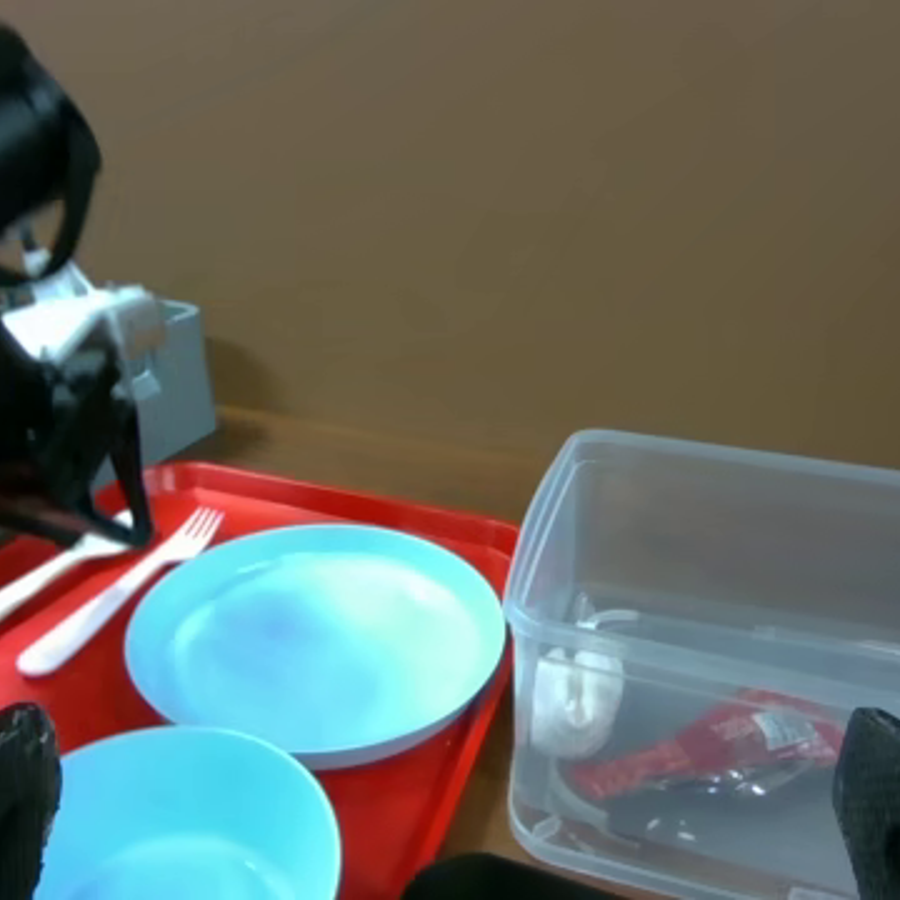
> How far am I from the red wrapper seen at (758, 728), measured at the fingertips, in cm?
Close to 22.9cm.
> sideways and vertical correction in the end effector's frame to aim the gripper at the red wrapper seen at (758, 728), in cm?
It's 10.9cm right and 13.8cm down in the gripper's frame.
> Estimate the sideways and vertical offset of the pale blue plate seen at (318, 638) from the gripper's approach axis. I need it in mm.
Move the gripper 67mm left and 189mm down.
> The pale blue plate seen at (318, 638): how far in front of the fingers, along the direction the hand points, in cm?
Looks like 26.4cm.
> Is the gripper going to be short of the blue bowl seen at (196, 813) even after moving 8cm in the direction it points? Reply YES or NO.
YES
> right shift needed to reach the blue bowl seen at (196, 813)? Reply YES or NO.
NO
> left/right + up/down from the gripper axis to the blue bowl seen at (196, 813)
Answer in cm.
In the end effector's frame, pointing the fingers straight at the blue bowl seen at (196, 813) calls for a shift of 9.2cm left and 17.2cm down.
